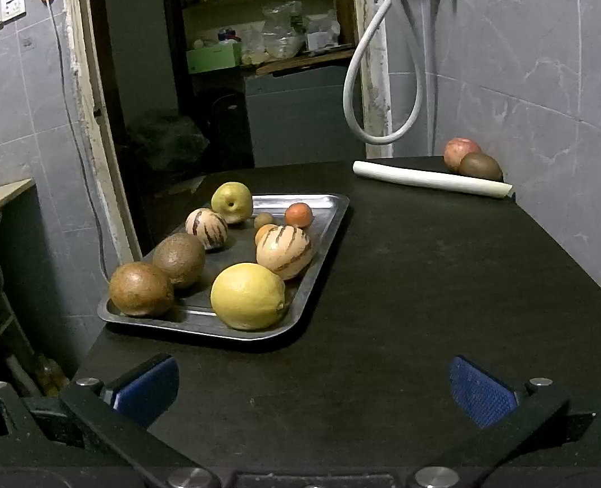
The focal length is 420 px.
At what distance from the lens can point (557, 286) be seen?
348 millimetres

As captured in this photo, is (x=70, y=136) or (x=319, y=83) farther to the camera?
(x=319, y=83)

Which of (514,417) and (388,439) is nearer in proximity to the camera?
(514,417)

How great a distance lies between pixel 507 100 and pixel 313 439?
0.511m

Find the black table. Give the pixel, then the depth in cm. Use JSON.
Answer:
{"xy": [451, 307], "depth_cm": 34.6}

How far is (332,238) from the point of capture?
0.456 metres

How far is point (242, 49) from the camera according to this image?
2.052 meters

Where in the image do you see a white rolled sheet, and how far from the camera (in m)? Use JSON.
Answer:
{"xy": [431, 180], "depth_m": 0.587}

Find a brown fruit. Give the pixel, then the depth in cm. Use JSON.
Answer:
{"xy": [480, 166], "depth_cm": 56.9}

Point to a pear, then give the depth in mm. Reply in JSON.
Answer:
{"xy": [232, 202], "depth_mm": 520}

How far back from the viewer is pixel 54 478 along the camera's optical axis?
48 millimetres

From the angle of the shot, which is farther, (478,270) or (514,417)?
(478,270)

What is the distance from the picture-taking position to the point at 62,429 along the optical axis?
76 millimetres

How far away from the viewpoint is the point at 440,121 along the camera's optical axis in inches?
34.05

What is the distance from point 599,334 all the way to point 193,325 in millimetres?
345

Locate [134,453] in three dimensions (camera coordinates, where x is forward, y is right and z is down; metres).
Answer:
(0.061, -0.028, 0.035)

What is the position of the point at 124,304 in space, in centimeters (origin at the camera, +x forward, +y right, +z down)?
(35.0, -15.7, 5.3)

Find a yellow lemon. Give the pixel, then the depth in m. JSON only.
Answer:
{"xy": [249, 296], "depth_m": 0.318}

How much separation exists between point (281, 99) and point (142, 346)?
1127 mm

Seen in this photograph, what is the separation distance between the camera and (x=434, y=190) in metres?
0.591

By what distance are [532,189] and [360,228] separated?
0.768 ft

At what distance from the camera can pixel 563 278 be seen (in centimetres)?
35.7

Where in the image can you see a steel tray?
(321, 240)
